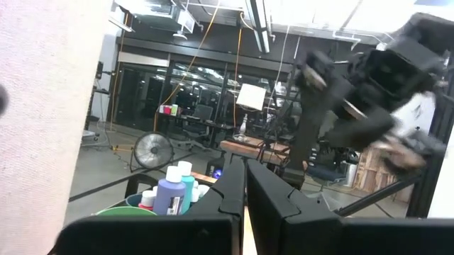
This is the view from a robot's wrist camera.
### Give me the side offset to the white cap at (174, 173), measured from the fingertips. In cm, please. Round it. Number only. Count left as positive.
11

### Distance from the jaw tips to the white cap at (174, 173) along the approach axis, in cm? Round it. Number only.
27

